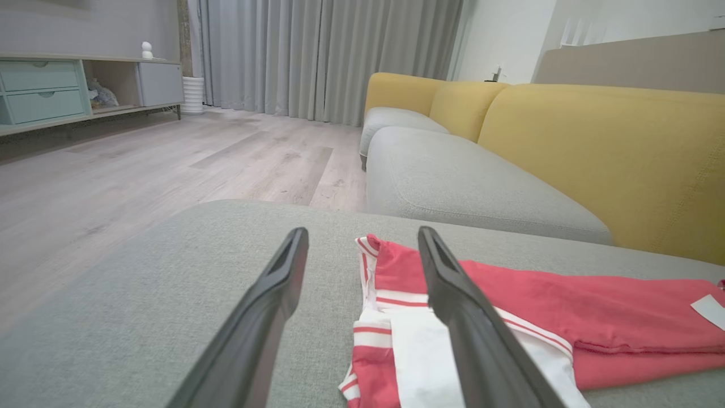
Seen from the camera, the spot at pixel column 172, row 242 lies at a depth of 0.32 meters.
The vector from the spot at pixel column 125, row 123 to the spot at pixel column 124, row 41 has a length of 0.67 meters.
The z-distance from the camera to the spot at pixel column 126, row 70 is 1.95 meters.
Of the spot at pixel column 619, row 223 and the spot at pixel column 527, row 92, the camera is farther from the spot at pixel column 527, row 92.
